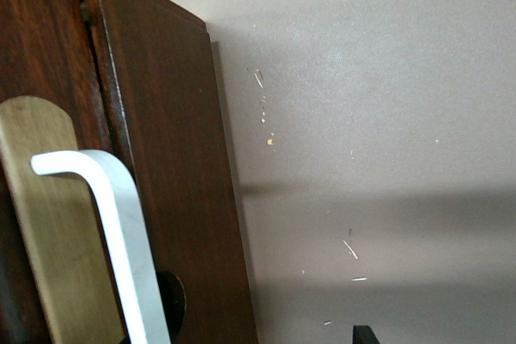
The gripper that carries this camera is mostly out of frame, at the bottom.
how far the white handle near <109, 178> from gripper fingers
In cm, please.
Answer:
9.9
